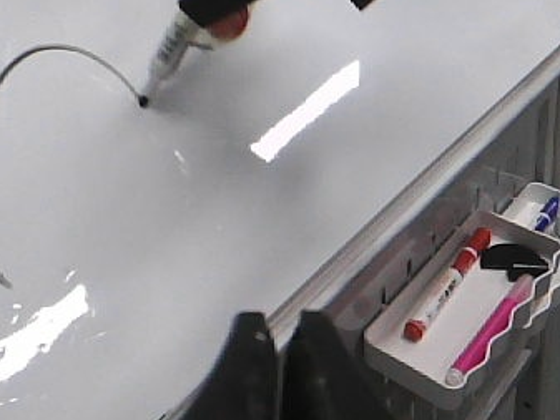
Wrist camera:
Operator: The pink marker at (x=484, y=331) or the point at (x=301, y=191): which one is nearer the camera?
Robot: point at (x=301, y=191)
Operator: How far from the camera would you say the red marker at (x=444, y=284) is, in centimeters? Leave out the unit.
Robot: 70.6
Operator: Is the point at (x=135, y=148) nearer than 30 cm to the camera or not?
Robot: no
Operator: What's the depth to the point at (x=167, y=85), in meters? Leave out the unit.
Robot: 0.465
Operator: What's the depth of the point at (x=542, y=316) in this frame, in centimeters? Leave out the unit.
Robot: 72.4
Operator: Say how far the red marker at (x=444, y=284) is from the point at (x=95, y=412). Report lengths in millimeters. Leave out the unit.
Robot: 385
